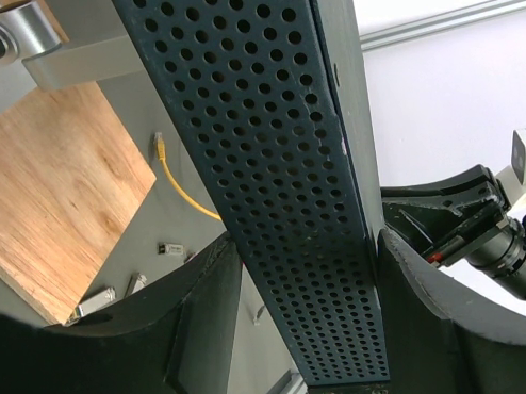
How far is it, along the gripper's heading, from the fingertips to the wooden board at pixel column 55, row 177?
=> Around 174 millimetres forward.
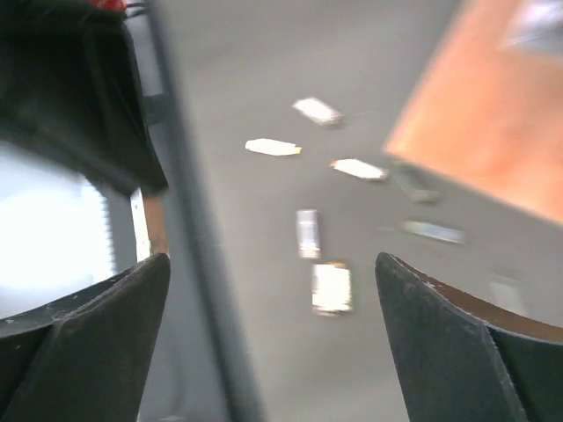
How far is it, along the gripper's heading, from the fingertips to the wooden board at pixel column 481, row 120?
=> Around 243 millimetres forward.
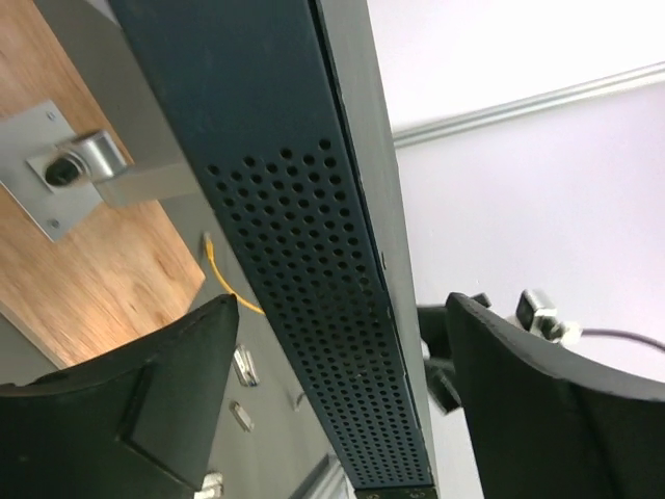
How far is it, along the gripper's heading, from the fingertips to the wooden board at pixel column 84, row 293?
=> Around 127 millimetres forward.
